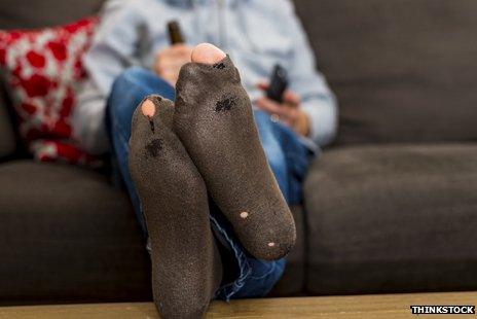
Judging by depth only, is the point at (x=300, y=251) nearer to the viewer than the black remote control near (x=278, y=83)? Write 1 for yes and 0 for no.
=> 1
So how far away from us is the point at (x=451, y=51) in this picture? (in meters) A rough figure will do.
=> Around 2.22 m.
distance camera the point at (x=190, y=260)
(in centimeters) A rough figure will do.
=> Around 134 cm.
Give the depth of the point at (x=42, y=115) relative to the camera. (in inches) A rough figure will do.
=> Around 83 in.
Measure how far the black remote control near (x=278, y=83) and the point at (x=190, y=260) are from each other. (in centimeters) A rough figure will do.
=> Around 72 cm.
